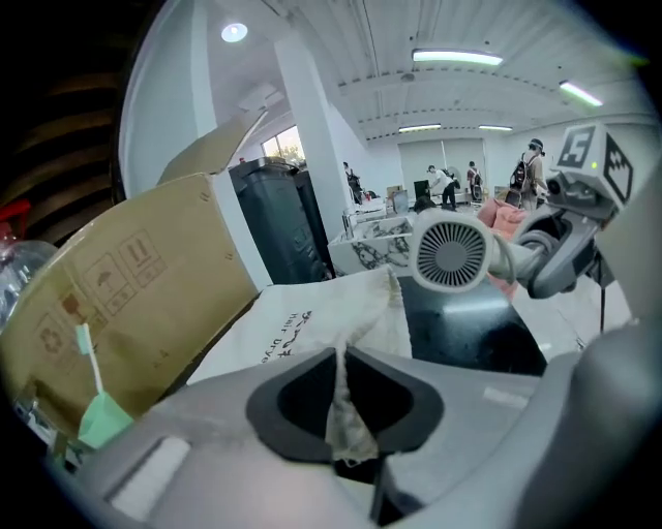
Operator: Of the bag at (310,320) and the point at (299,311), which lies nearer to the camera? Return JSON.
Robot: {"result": "bag at (310,320)"}
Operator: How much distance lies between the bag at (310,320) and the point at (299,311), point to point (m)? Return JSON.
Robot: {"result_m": 0.040}
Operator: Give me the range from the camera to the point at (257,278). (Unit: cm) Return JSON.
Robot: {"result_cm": 59.7}
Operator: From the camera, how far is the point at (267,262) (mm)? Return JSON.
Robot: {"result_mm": 826}
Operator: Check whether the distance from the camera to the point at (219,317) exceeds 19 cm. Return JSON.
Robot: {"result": true}
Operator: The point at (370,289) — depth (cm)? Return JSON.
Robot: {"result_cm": 22.7}
